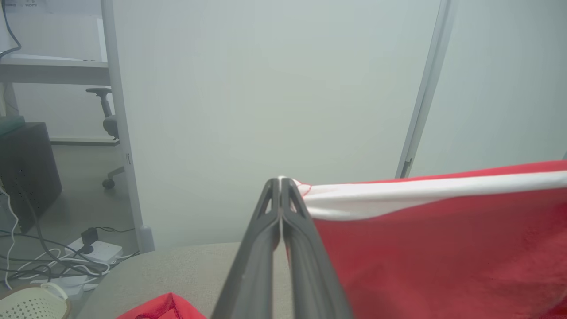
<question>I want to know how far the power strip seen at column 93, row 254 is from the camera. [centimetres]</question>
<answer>Depth: 88.3 centimetres.</answer>
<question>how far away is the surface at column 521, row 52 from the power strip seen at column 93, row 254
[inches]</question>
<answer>About 73.0 inches apart.</answer>
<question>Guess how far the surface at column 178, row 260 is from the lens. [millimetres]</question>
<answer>458 millimetres or so.</answer>
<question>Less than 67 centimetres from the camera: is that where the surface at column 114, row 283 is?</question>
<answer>Yes</answer>
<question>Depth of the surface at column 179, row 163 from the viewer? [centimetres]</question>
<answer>Roughly 65.7 centimetres from the viewpoint.</answer>
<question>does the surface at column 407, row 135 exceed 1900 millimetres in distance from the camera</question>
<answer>No</answer>
